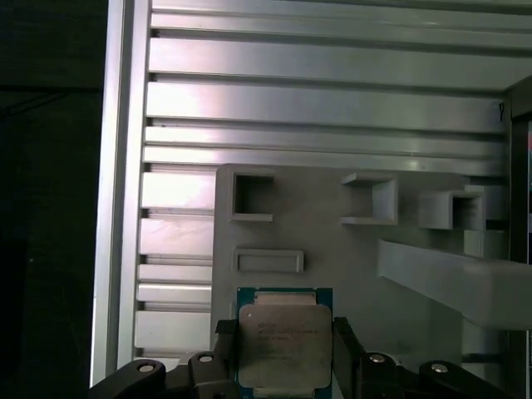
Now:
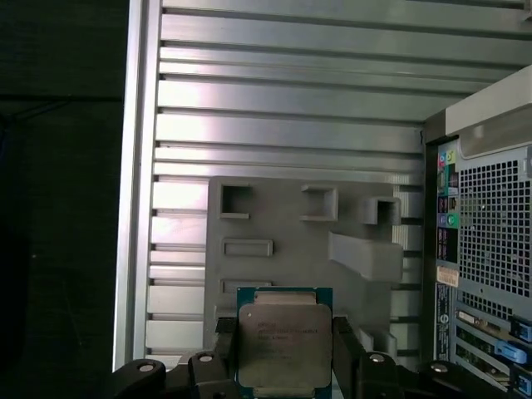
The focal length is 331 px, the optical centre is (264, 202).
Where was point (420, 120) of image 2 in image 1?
[499, 89]
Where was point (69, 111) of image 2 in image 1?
[68, 105]
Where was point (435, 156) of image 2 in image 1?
[524, 136]
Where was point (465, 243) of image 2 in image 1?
out of view
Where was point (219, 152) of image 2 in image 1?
[230, 132]
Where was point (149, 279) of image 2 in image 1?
[137, 302]
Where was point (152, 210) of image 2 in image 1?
[141, 210]
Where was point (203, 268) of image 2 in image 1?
[209, 288]
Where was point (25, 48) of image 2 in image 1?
[21, 38]
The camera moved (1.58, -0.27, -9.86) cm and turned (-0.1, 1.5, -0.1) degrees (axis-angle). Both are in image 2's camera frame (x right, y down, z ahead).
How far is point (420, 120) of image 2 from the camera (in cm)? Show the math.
Same point in image 1: (499, 89)
Lens distortion: small
Corrected for the turn = (499, 89) rotated by (0.1, -1.5, 0.1) degrees = (487, 91)
Disparity in x = 487 - 420 = 67 px
Pixels from centre = 487 - 264 = 223 px
Depth = (focal length * move right - pixels from centre * move ahead) / disparity = (331 * 1.58 - 223 * (-9.86)) / 67 = (522.98 - (-2198.78)) / 67 = 2721.76 / 67 = 40.6 cm
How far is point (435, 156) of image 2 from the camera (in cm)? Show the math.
Same point in image 1: (524, 136)
Lens distortion: small
Corrected for the turn = (524, 136) rotated by (0.1, -1.5, 0.1) degrees = (510, 137)
Disparity in x = 510 - 435 = 75 px
Pixels from centre = 510 - 264 = 246 px
Depth = (focal length * move right - pixels from centre * move ahead) / disparity = (331 * 1.58 - 246 * (-9.86)) / 75 = (522.98 - (-2425.56)) / 75 = 2948.54 / 75 = 39.3 cm
